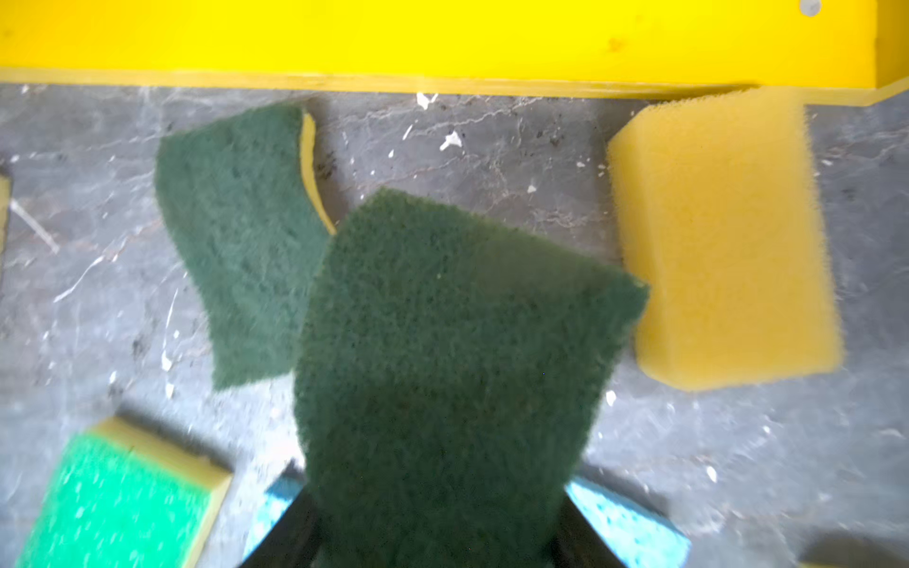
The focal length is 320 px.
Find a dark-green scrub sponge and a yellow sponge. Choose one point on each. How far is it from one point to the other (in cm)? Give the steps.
Dark-green scrub sponge: at (241, 217), depth: about 13.7 cm
Yellow sponge: at (715, 192), depth: about 13.1 cm
Gap across the image: about 19.9 cm
Depth gap = 13.7 - 13.1 = 0.6 cm
Straight-line distance = sqrt(gap across the image^2 + depth gap^2) = sqrt(19.9^2 + 0.6^2) = 19.9 cm
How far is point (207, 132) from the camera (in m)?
0.138
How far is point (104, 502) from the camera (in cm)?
14.1
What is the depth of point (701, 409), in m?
0.155
